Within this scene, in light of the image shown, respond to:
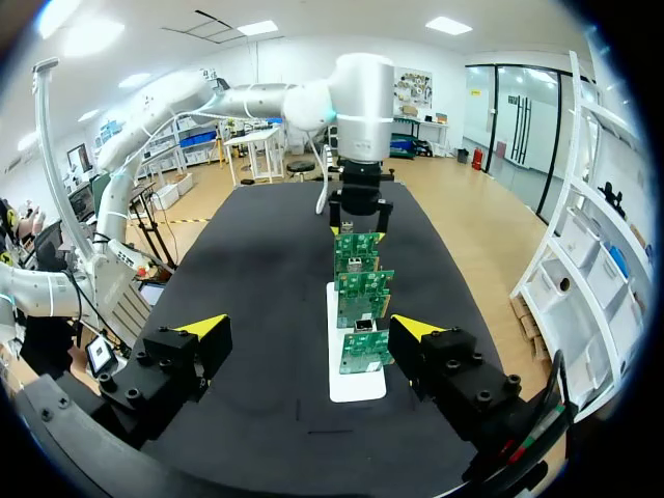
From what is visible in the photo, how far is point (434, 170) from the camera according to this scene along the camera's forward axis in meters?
3.071

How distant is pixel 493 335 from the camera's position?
93.2 cm

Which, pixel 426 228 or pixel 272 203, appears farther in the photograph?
pixel 272 203

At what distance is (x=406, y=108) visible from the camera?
11.610ft

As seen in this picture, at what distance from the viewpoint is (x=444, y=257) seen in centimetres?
45.8

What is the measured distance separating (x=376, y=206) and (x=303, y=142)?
3.927 metres

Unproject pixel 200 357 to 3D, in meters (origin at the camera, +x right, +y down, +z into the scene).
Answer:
(-0.046, 0.045, 0.068)

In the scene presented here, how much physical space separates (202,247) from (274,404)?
43.9 cm

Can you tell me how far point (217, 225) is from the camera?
0.616 meters

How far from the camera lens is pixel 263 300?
39.7 centimetres

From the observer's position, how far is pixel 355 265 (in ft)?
0.808

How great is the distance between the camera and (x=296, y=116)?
14.07 inches

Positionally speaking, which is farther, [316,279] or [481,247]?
[481,247]

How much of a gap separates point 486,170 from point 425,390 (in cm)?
479.0

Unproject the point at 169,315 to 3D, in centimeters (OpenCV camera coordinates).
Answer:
(-30.2, 15.1, 35.5)

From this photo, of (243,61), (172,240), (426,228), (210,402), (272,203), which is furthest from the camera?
(243,61)

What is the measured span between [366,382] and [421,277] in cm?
25.0

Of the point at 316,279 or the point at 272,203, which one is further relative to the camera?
the point at 272,203

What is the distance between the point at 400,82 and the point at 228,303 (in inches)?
184.95

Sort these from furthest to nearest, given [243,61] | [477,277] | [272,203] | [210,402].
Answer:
[243,61]
[477,277]
[272,203]
[210,402]

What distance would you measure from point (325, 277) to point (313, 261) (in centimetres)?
5.3

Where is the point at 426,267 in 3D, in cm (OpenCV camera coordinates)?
(24.1, 5.6, 44.2)

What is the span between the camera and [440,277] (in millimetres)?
412
